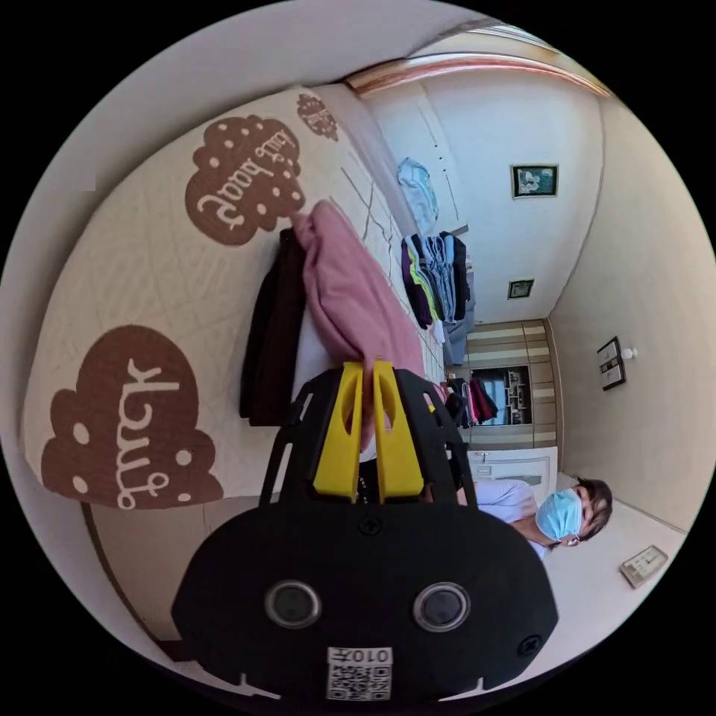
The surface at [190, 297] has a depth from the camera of 139 mm.
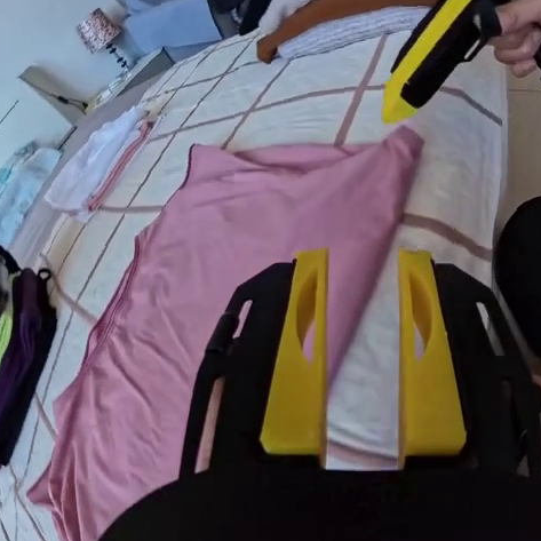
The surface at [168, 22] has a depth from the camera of 1474 mm.
